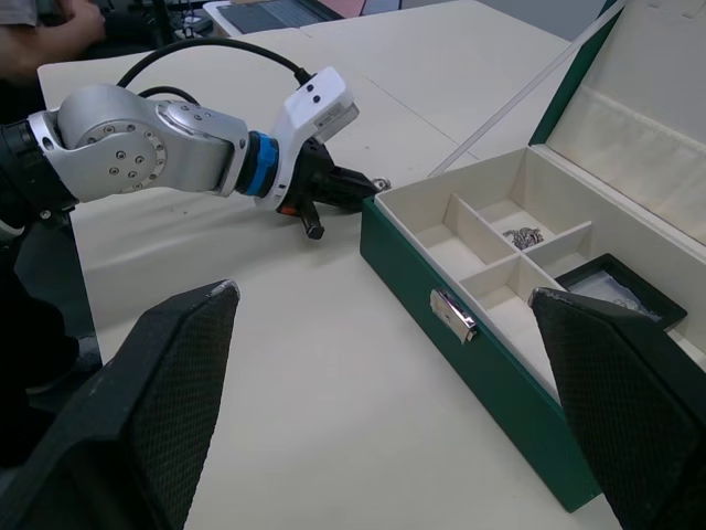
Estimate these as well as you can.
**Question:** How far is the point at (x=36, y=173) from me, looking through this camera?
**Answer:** Approx. 24.4 cm

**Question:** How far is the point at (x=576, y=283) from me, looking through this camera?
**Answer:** Approx. 31.5 cm

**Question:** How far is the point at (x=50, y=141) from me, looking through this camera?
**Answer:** Approx. 24.3 cm

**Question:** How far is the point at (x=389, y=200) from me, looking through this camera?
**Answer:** Approx. 31.5 cm

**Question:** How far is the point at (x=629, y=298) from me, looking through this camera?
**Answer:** Approx. 30.5 cm

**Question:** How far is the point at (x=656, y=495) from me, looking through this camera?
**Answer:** Approx. 6.4 cm

